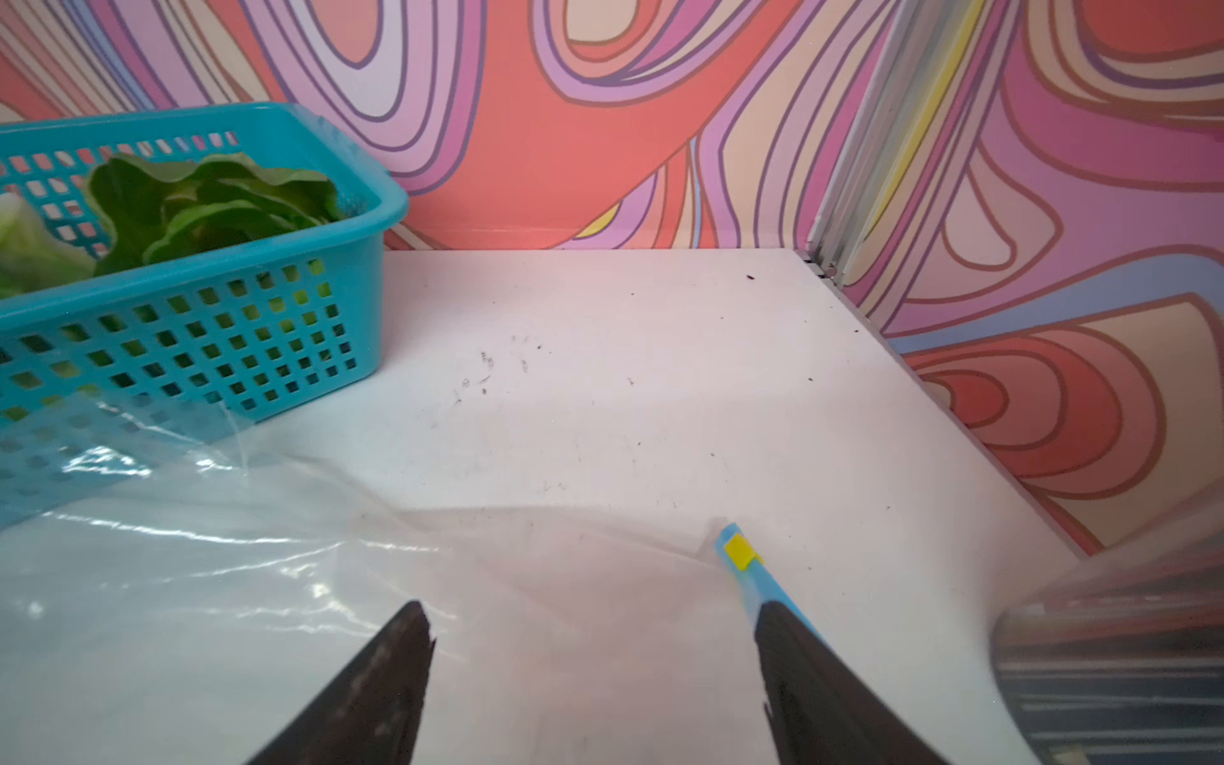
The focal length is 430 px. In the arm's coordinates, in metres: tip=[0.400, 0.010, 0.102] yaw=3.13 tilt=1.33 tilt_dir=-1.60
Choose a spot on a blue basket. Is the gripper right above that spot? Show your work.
Blue basket: at (248, 325)
Where the gripper would land: (574, 740)
Offset right in the image ≈ -0.165 m
Offset up in the image ≈ 0.133 m
Image right, in the arm's axes = (cos(yaw), sin(yaw)) = (cos(3.13), sin(3.13)) = (-1.000, 0.012)
Image up, in the arm's axes = (-sin(yaw), cos(yaw)) = (-0.012, -1.000)
Move = offset right × image right + offset up × image up = -0.165 × (-1.000, 0.012) + 0.133 × (-0.012, -1.000) = (0.163, -0.135) m
Goal = tip + move = (0.400, 0.010) + (0.163, -0.135) = (0.563, -0.125) m
Distance to move = √(0.163² + (-0.135)²) = 0.212 m
Lined up (within 0.02 m)? 0.212 ≥ 0.02, so no
